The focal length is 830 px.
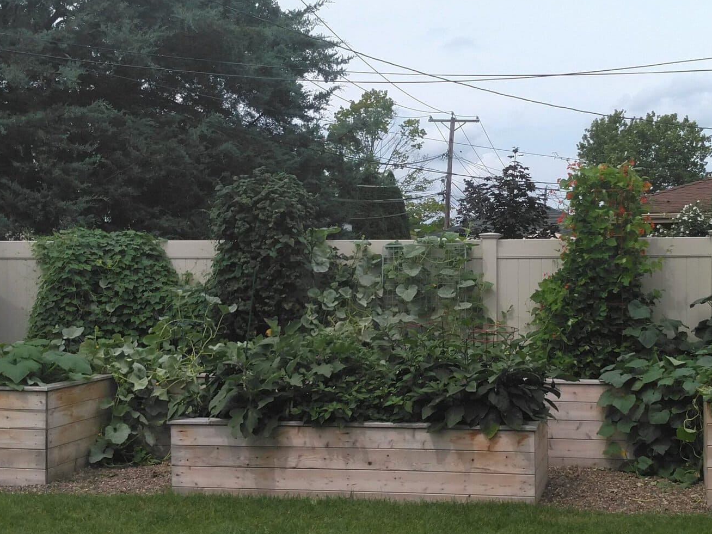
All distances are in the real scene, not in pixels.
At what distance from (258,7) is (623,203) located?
15.0 metres

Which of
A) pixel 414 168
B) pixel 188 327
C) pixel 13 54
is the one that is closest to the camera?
pixel 188 327

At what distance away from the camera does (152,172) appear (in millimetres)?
16878

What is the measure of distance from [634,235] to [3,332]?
524 cm

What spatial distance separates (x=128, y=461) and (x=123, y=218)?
12421 mm

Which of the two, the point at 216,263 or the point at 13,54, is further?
the point at 13,54

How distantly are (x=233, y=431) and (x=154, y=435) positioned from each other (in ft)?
4.06

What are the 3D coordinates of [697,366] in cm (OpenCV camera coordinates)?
(204, 60, 483)

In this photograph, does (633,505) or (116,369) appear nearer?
(633,505)

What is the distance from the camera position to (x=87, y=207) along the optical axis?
1625 cm

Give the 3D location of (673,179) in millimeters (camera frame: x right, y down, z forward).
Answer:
(16034, -4416, 40979)

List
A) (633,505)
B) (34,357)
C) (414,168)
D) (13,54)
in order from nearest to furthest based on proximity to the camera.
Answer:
(633,505), (34,357), (13,54), (414,168)

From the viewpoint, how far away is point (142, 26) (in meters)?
17.4

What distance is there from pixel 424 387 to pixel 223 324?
7.75 ft

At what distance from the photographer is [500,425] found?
14.3ft

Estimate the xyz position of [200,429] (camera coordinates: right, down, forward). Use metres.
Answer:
(-0.87, 0.91, 4.71)

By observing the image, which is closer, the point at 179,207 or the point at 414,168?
the point at 179,207

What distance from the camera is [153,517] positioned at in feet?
13.9

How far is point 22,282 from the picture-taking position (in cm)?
722

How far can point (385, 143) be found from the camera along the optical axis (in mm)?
32333

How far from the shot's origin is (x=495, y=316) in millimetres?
6379

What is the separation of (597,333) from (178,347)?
3035 mm

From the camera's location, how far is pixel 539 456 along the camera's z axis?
4.43m
